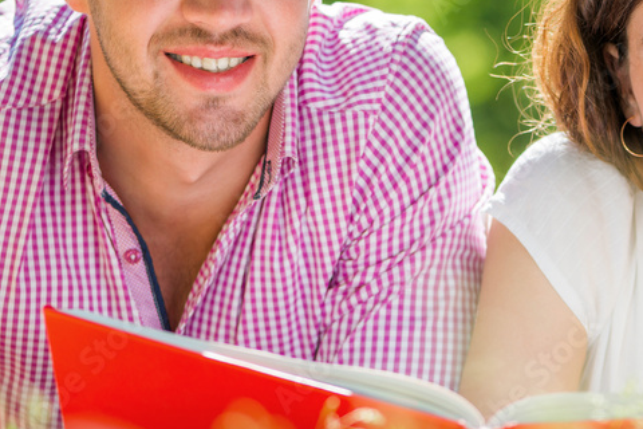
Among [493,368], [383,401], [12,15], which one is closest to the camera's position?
[383,401]

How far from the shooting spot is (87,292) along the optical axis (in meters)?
2.40

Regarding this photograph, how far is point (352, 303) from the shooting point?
2394 mm

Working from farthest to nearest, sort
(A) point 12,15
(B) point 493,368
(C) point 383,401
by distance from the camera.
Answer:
(A) point 12,15 > (B) point 493,368 > (C) point 383,401

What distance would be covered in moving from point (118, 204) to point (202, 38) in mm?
405

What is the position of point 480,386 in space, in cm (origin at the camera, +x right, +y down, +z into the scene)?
(30, 33, 217)

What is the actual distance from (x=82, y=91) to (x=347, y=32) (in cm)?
61

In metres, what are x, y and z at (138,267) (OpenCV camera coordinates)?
(-0.38, 0.11, 2.44)

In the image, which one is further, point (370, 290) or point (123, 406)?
point (370, 290)

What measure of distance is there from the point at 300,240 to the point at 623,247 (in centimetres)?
68

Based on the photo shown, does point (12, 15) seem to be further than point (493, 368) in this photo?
Yes

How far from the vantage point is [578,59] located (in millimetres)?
2381

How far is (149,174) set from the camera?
2.52 metres

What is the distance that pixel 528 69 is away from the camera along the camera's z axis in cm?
285

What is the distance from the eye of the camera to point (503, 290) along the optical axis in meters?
2.27

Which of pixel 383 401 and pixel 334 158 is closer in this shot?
pixel 383 401

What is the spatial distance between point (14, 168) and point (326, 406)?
1.21 meters

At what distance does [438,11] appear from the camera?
485 inches

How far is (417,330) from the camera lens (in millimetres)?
2313

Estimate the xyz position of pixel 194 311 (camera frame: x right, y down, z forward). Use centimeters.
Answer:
(-26, 20, 242)

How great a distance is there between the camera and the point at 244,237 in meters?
2.45

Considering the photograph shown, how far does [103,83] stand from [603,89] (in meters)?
1.06

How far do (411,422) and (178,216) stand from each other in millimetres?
1262
